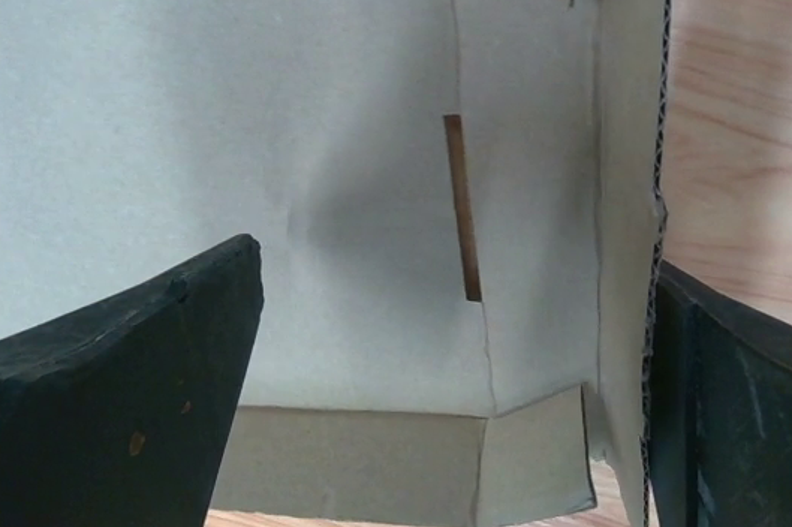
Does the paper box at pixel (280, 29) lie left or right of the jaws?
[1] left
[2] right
1
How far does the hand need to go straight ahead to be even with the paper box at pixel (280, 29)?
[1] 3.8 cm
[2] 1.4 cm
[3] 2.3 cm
1
